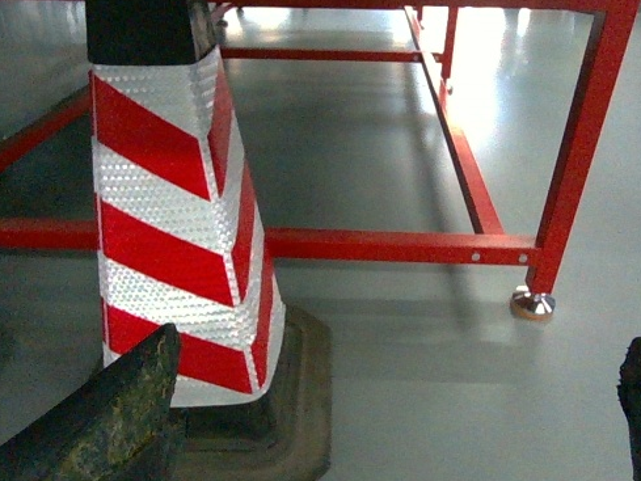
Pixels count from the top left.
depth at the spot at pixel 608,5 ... 65.6 centimeters
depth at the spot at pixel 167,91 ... 51.8 centimeters
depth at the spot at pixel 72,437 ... 7.0 centimeters
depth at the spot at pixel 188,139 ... 53.9 centimeters
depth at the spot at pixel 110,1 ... 48.4 centimeters
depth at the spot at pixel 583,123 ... 76.3 centimeters
